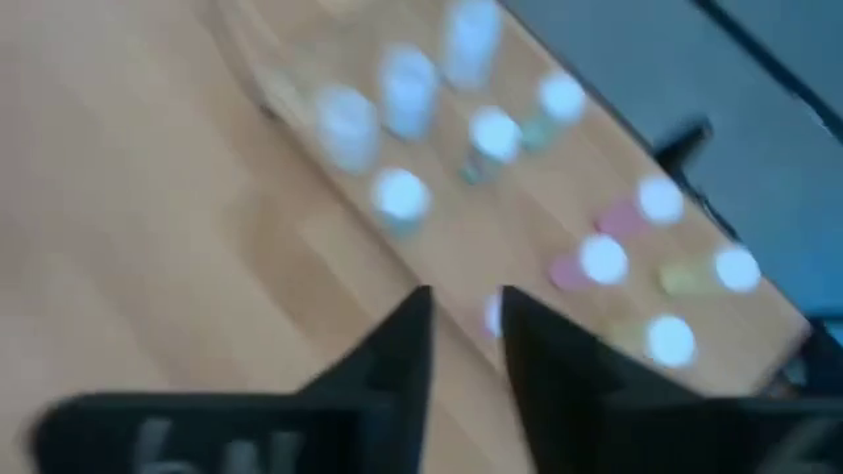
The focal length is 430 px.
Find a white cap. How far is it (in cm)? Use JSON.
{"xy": [601, 252], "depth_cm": 24.3}
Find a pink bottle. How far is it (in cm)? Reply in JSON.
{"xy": [653, 208], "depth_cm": 25.2}
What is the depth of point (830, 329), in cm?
32.3
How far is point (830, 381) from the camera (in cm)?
32.2
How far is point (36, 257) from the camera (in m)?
0.312
